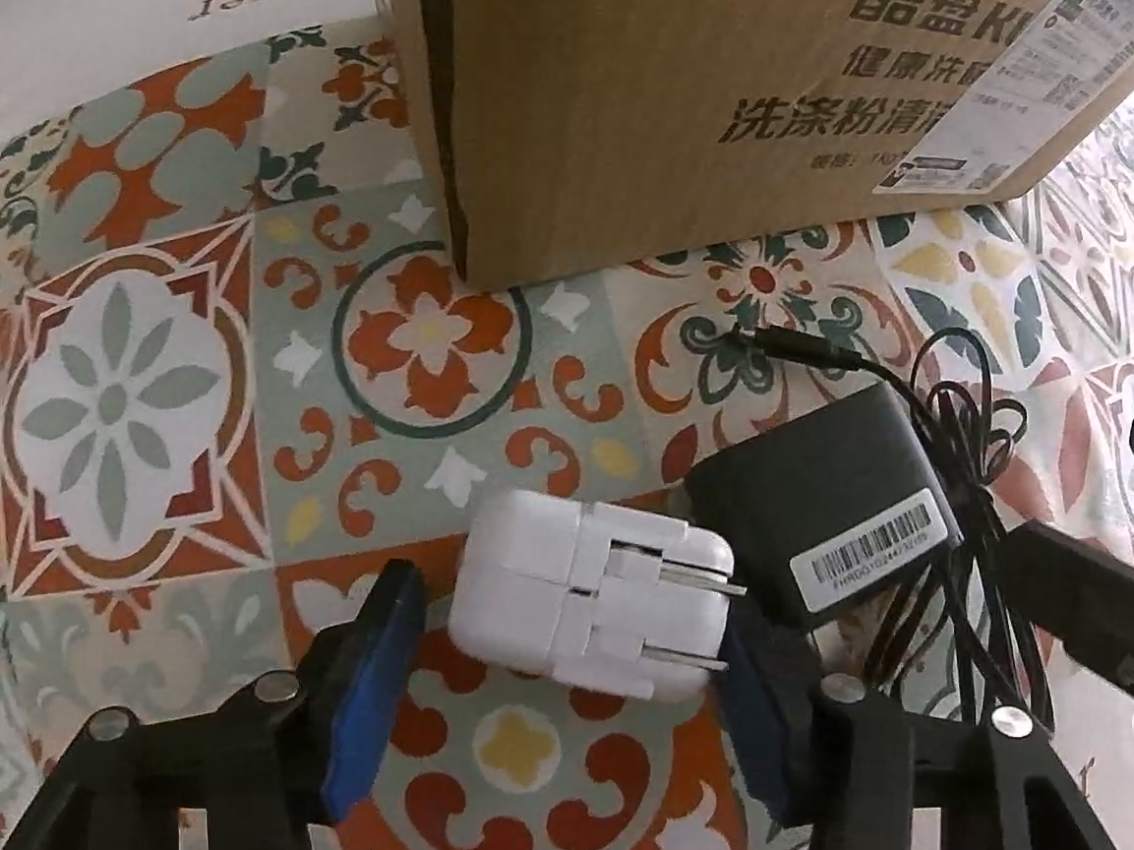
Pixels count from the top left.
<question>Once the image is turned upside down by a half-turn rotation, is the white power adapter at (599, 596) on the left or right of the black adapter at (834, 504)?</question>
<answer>right</answer>
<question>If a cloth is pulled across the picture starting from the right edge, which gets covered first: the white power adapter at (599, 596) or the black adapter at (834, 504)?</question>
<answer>the black adapter</answer>
